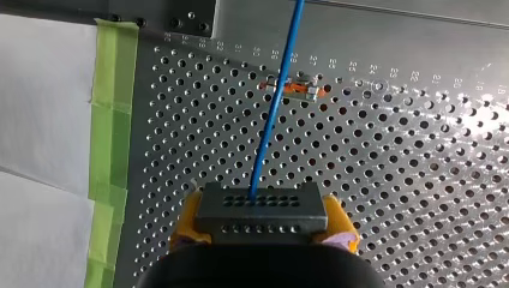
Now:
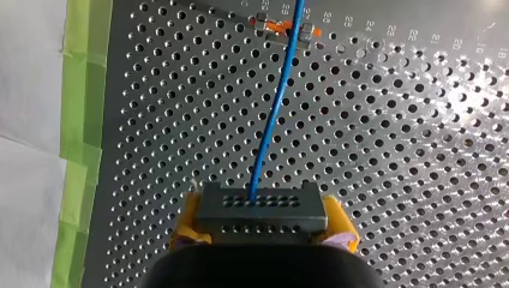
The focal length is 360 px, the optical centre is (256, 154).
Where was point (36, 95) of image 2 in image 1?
[67, 142]
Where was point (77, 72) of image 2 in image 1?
[104, 120]
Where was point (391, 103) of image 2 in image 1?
[398, 140]
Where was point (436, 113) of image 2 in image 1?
[442, 147]
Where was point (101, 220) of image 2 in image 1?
[126, 256]
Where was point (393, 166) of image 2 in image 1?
[403, 199]
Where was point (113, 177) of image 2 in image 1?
[138, 215]
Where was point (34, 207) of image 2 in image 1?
[63, 245]
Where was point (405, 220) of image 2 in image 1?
[419, 251]
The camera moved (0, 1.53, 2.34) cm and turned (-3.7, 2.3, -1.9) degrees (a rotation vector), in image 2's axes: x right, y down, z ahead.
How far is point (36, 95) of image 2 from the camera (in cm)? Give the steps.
In image 1: (67, 142)
Lens distortion: small
With the camera's turn undone = (67, 142) rotated by (3.7, -2.3, 1.9) degrees = (48, 111)
Shift in y = 111 - 95 = 16 px
Pixels from centre = 111 - 154 = -43 px
Depth = (focal length * move down - pixels from centre * move ahead) / shift = (360 * 1.53 - (-43) * 2.34) / 16 = (550.8 - (-100.62)) / 16 = 651.42 / 16 = 40.7 cm
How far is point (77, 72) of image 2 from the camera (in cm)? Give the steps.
In image 1: (104, 120)
Lens distortion: small
With the camera's turn undone = (104, 120) rotated by (3.7, -2.3, 1.9) degrees = (87, 90)
Shift in y = 90 - 72 = 18 px
Pixels from centre = 90 - 154 = -64 px
Depth = (focal length * move down - pixels from centre * move ahead) / shift = (360 * 1.53 - (-64) * 2.34) / 18 = (550.8 - (-149.76)) / 18 = 700.56 / 18 = 38.9 cm
